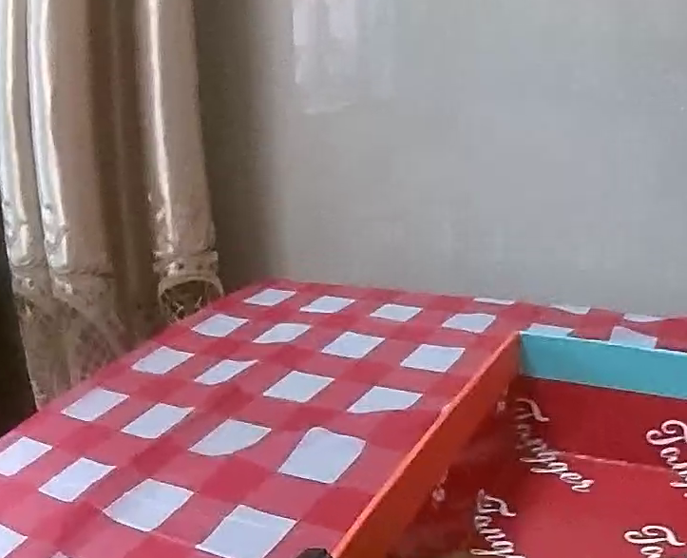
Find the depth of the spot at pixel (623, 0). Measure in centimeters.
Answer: around 47 cm
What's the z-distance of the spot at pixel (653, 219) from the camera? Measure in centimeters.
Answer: around 49 cm
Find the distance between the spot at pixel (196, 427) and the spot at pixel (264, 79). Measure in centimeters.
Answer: around 37 cm
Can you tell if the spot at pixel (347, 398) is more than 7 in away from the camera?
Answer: yep
